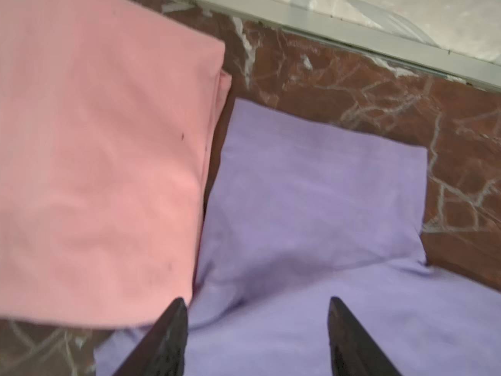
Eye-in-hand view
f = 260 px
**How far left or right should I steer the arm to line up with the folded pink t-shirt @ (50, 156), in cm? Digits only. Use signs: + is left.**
12.3

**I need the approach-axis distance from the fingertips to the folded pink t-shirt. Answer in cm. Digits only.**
8.2

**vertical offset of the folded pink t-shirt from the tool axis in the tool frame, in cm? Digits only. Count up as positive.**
2.3

